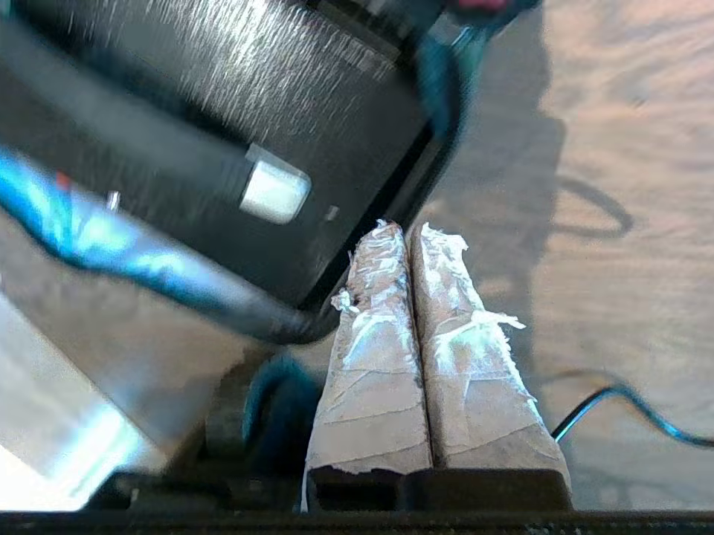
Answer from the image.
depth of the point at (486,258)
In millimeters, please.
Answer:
Roughly 422 millimeters.
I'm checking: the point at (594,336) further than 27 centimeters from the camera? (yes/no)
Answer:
Yes.
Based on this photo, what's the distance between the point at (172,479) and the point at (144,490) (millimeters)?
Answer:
Roughly 29 millimeters.
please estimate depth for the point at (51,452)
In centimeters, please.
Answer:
Roughly 99.0 centimeters.
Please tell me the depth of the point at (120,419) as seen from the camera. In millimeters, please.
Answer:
Roughly 816 millimeters.
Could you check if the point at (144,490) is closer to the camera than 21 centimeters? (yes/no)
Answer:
No.
